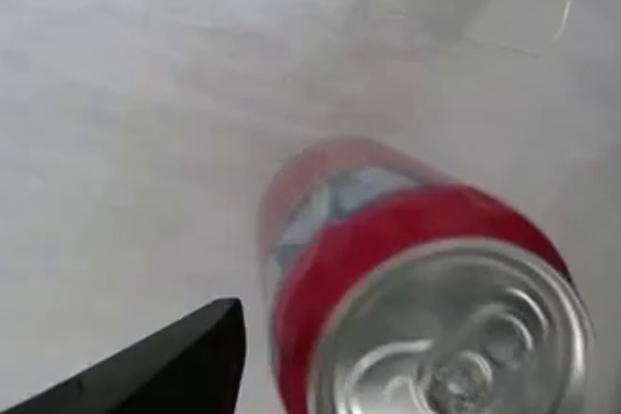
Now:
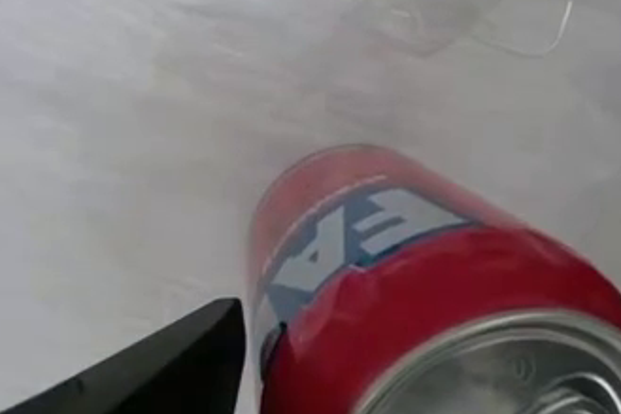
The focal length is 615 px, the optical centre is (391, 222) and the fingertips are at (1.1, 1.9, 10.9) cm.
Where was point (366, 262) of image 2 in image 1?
[343, 215]
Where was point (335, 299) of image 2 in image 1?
[320, 242]
